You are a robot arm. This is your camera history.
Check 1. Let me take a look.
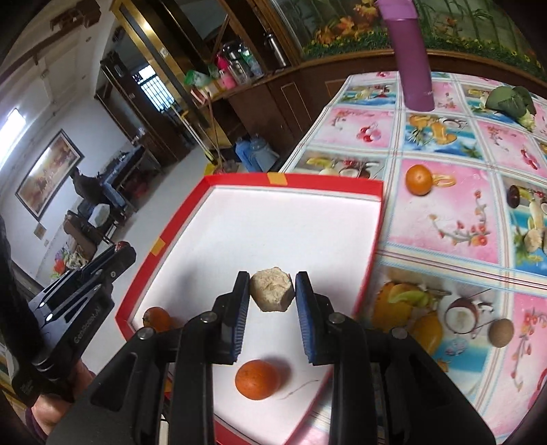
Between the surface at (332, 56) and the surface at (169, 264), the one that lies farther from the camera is the surface at (332, 56).
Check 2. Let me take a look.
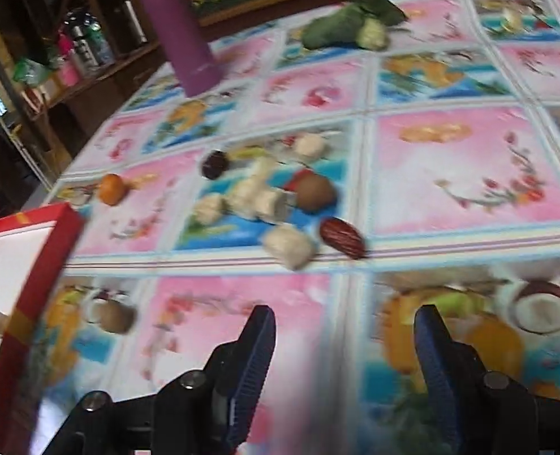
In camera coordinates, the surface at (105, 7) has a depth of 49 in.
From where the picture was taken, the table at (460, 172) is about 8 in away.
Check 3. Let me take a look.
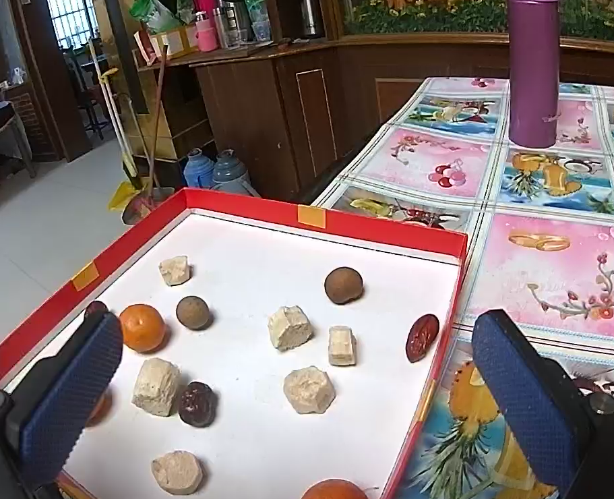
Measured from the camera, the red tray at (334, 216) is 13 in away.
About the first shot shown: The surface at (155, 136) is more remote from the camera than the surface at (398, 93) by 105 in.
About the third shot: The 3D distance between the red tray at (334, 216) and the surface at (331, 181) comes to 5 in.
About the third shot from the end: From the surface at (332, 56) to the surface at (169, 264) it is 52 in.
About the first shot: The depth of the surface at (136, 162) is 113 in.
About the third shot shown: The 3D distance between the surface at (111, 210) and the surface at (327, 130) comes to 55 in.
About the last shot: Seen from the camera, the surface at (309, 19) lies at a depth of 57 in.
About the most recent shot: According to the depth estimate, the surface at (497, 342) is 4 in from the camera.
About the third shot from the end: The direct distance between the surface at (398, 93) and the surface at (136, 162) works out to 143 in.
